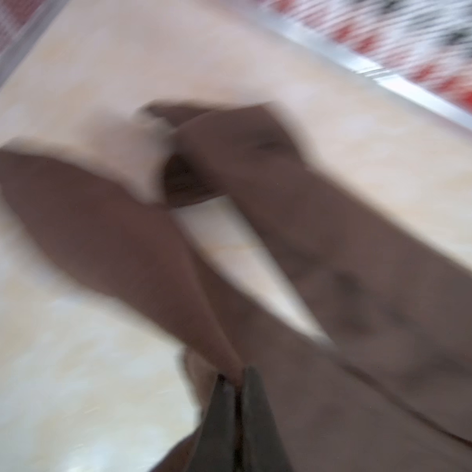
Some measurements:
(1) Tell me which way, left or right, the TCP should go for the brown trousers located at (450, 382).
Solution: Right
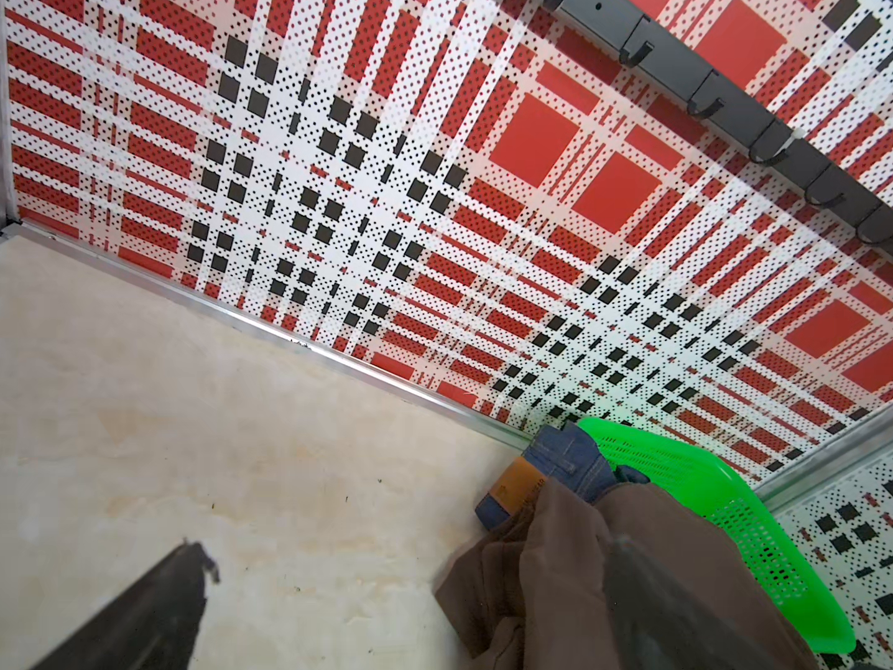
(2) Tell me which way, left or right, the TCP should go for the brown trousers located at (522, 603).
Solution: Right
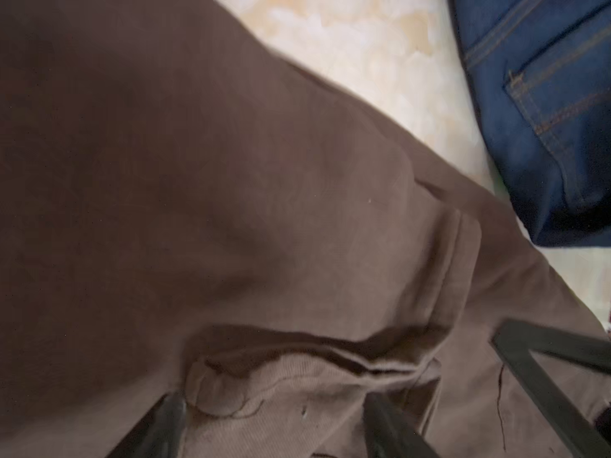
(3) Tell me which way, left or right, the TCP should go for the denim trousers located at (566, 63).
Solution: Right
